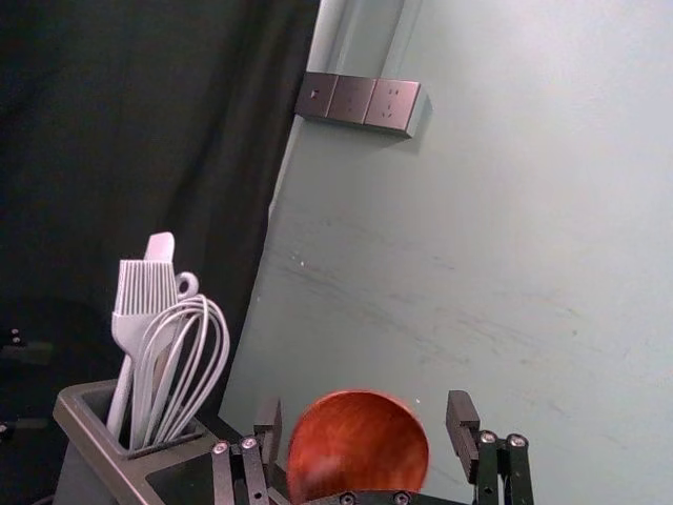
Say the depth of the surface at 230,36. A rough figure will do.
roughly 775 mm
Tell me the distance from the camera to the surface at 320,86. A rough figure will do.
roughly 820 mm
Distance of the surface at 230,36 relative to the surface at 127,58? A rough figure will do.
roughly 193 mm
The surface at 599,214 and the surface at 245,284: which of them is farther from the lens?
the surface at 245,284
Could you estimate how far the surface at 127,58 is from the camera? A rough figure will do.
roughly 688 mm
Need depth of the surface at 103,193 from the camera. A rough figure will do.
roughly 731 mm
How far off is the surface at 80,335 from whoever took this picture? A rough figure will do.
roughly 655 mm
I'd like to know the distance between the surface at 599,214 and the surface at 103,193. A rough figure will do.
roughly 804 mm
